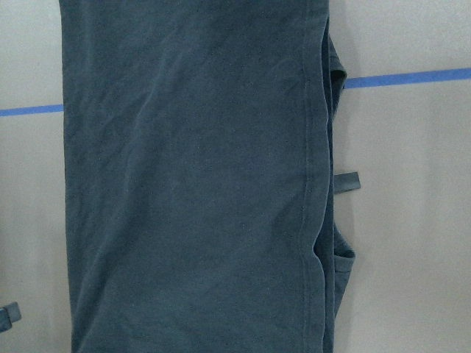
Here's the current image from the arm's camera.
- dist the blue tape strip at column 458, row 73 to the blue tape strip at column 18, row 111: 21.3 inches
